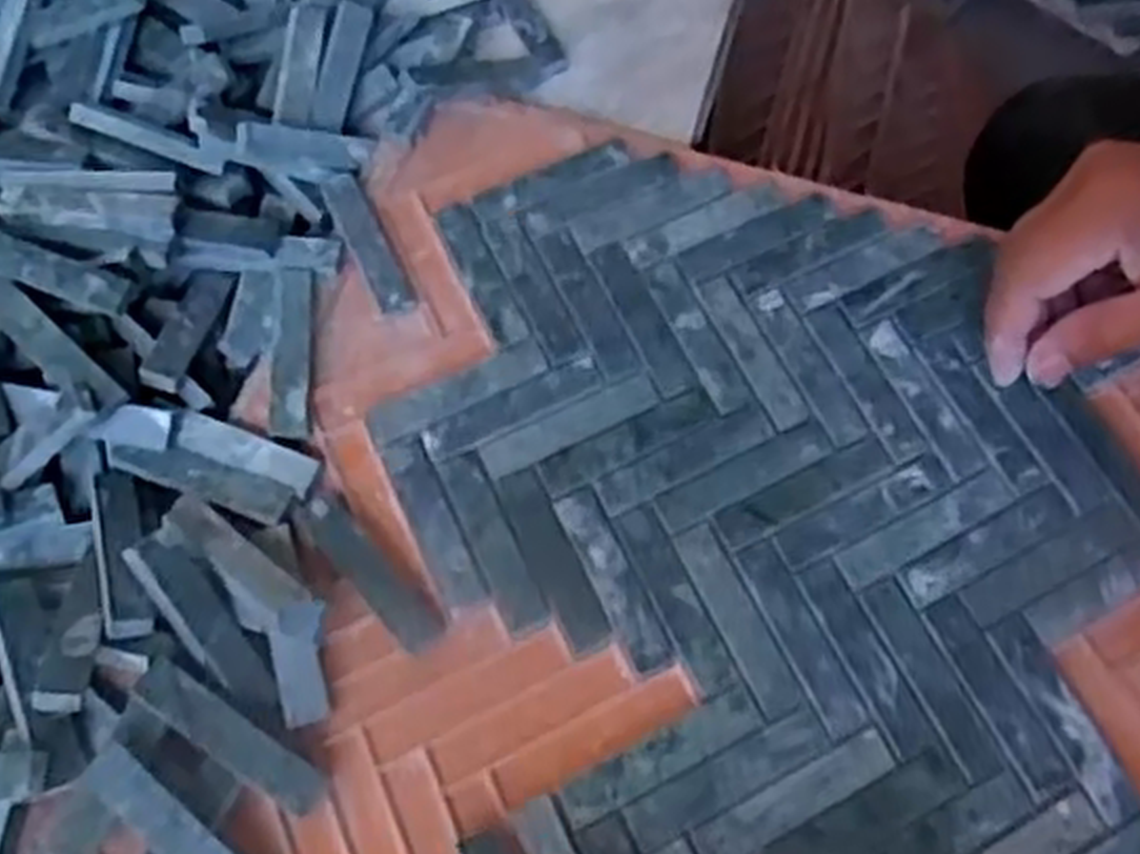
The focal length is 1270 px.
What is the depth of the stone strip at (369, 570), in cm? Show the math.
Endpoints: (307, 501), (433, 641)
Actual size ≈ 5.9 cm
Apparent size = sqrt((433 - 307)^2 + (641 - 501)^2) = 188 px
Depth = focal length * actual size / apparent size = 1270 * 5.9 / 188 = 39.9 cm
